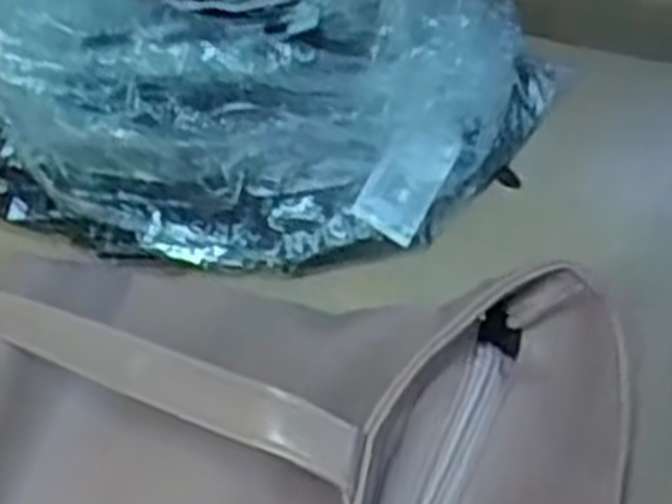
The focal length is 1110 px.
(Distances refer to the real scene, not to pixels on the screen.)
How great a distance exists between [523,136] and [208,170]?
18.1cm

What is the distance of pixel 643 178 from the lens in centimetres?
60.2

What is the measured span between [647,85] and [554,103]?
0.215 feet

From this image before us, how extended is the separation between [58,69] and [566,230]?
0.257 meters

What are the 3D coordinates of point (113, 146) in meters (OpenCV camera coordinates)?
(-0.102, -0.048, 0.498)

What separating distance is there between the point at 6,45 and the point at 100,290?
120 millimetres

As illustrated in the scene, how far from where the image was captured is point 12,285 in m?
0.445

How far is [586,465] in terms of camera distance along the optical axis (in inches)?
16.10

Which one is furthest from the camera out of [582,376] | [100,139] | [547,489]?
[100,139]

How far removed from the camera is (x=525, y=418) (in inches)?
16.51

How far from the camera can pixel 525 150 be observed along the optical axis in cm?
59.4

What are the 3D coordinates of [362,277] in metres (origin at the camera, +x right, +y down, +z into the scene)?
(0.012, 0.012, 0.521)

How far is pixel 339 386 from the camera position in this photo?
1.553ft

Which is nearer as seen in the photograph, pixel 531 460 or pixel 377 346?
pixel 531 460

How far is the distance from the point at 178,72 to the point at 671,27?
0.455m

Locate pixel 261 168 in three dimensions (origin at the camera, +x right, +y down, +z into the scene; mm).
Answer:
(-35, -39, 513)

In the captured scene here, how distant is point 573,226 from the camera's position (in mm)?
567

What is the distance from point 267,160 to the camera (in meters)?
0.514

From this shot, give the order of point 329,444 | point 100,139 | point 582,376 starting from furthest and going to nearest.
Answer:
point 100,139 > point 582,376 > point 329,444

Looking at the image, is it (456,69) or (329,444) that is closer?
(329,444)

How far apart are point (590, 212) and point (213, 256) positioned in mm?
193

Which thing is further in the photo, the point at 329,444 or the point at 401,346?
the point at 401,346

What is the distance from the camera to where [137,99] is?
0.497 metres
